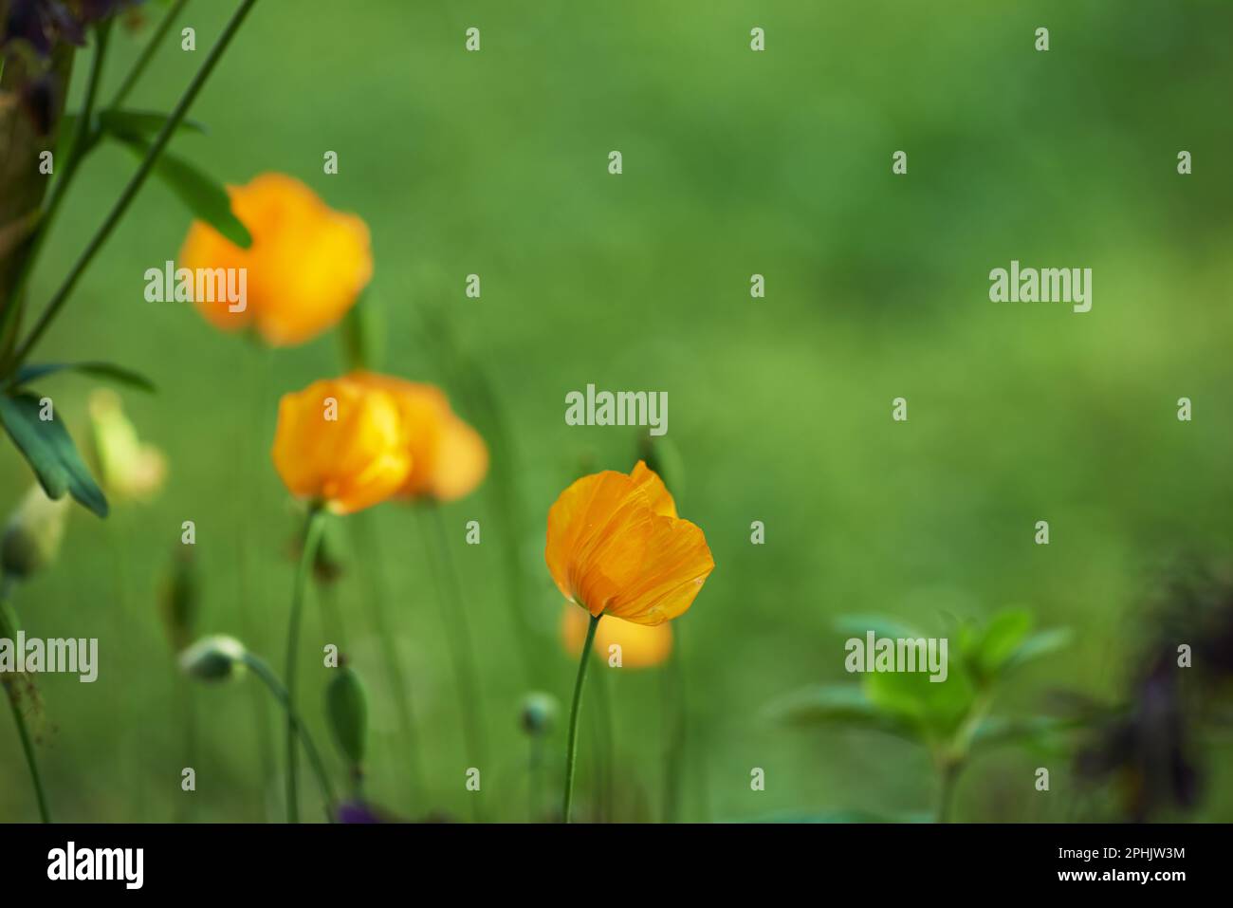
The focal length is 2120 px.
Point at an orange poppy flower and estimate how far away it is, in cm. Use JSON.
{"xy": [285, 261], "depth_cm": 69.5}
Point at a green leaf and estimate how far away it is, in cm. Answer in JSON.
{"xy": [837, 711], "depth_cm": 61.2}
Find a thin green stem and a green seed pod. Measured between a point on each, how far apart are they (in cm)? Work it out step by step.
Thin green stem: pixel (294, 644), depth ≈ 54.3 cm
Green seed pod: pixel (181, 599), depth ≈ 64.4 cm
Offset in the image plane ≈ 5.0 cm
Depth offset = 64.4 - 54.3 = 10.1 cm
Total distance = sqrt(offset in the image plane^2 + depth offset^2) = sqrt(5.0^2 + 10.1^2) = 11.3 cm
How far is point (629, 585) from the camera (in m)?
0.515
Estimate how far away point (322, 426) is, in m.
0.552
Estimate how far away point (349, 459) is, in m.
0.561
